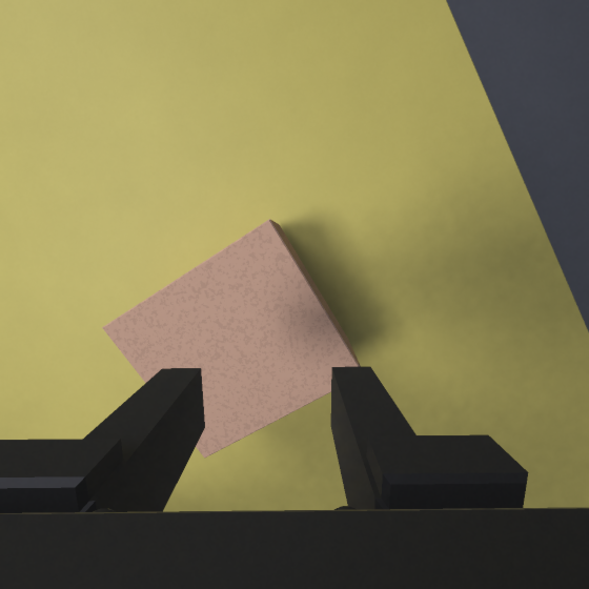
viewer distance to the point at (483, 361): 0.232 metres
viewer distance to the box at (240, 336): 0.165 metres
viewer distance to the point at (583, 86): 0.954 metres
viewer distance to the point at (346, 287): 0.222 metres
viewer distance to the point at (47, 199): 0.214 metres
